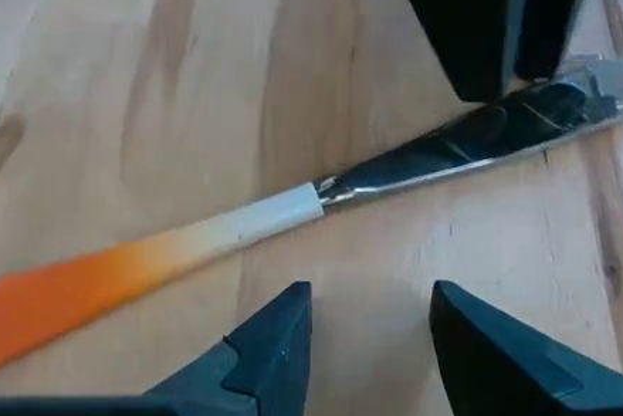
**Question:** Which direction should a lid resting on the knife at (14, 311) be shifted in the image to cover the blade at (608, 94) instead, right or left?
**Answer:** right

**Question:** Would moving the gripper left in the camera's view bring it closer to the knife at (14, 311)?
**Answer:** yes

